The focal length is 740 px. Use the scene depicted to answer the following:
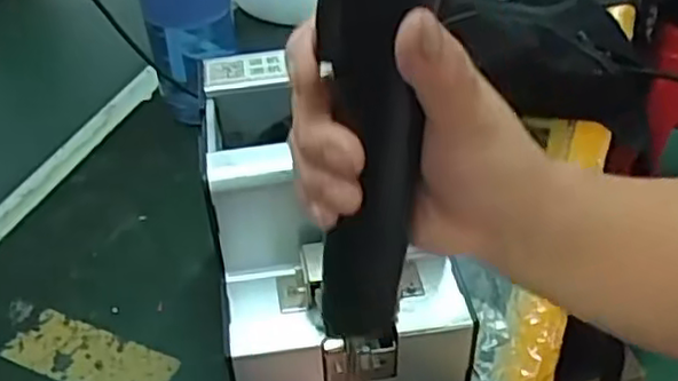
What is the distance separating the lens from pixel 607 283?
34.0cm

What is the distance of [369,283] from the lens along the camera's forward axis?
0.302m

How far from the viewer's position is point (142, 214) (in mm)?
551

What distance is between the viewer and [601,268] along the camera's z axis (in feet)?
1.100

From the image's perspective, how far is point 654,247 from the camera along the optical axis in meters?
0.336

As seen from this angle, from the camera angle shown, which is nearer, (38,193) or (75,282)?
(75,282)

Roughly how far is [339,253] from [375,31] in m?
0.087

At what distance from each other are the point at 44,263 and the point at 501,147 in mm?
363

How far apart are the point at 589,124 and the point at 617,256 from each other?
0.320 meters

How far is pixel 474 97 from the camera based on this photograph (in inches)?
10.29

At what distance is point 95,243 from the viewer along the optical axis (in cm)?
52.9

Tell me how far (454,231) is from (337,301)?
0.054 m

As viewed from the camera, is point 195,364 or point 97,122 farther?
point 97,122

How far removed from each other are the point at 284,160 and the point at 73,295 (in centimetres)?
21.5

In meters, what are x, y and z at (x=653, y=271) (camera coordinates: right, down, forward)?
(0.140, 0.037, 0.342)

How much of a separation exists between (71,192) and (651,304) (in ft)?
1.375

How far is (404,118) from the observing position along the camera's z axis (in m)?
0.268

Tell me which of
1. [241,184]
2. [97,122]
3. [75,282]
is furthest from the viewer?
[97,122]

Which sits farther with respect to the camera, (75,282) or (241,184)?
(75,282)

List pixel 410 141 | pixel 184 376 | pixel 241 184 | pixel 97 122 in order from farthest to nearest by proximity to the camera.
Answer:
pixel 97 122, pixel 184 376, pixel 241 184, pixel 410 141

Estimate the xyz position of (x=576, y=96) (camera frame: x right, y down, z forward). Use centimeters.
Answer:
(19.1, -7.5, 62.5)

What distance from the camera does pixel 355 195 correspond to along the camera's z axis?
0.271m

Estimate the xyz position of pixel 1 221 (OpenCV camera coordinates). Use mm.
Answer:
(-267, 24, 568)
